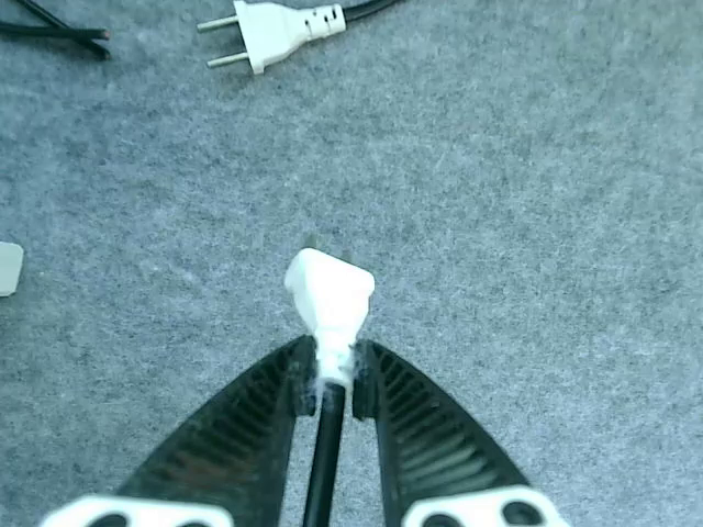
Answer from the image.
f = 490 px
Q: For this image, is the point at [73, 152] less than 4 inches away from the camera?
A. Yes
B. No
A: B
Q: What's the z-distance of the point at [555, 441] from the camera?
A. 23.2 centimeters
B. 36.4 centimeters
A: A
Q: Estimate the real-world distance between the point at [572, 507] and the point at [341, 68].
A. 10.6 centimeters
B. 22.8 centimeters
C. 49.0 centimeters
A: B
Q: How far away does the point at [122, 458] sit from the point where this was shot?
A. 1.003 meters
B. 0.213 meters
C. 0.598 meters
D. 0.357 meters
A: B
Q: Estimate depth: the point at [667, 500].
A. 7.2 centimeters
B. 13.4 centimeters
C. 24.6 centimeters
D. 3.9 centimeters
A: C
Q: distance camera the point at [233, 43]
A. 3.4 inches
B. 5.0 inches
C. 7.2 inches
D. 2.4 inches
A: C
